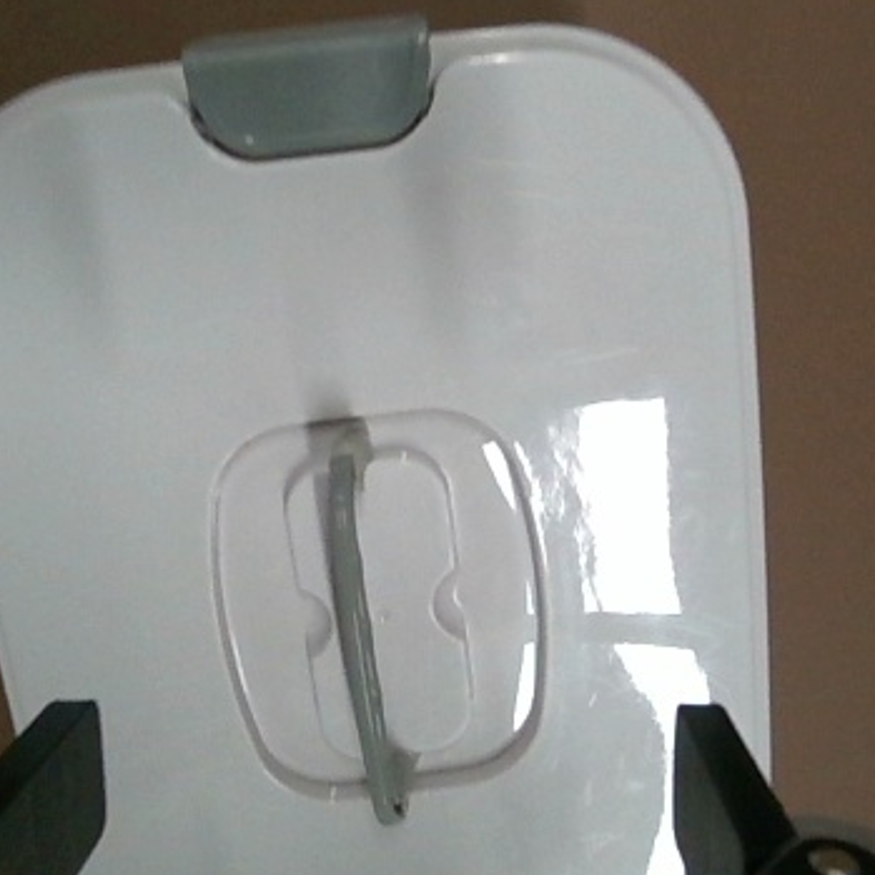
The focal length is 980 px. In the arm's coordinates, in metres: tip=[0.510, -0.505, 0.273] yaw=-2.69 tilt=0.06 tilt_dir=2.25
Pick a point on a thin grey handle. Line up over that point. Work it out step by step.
Thin grey handle: pixel (339, 495)
Spot straight below the gripper: (410, 549)
Offset right in the picture ≈ -0.021 m
Offset up in the picture ≈ 0.017 m
Picture right, in the arm's axes = (cos(yaw), sin(yaw)) = (cos(-2.69), sin(-2.69)) = (-0.900, -0.436)
Picture up, in the arm's axes = (-sin(yaw), cos(yaw)) = (0.436, -0.900)
Move = offset right · picture right + offset up · picture up = -0.021 · (-0.900, -0.436) + 0.017 · (0.436, -0.900) = (0.026, -0.006) m
New position = tip + move = (0.510, -0.505) + (0.026, -0.006) = (0.536, -0.511) m
Distance to move = √(0.026² + (-0.006)²) = 0.027 m
Lined up already (within 0.02 m)? 0.027 ≥ 0.02, so no
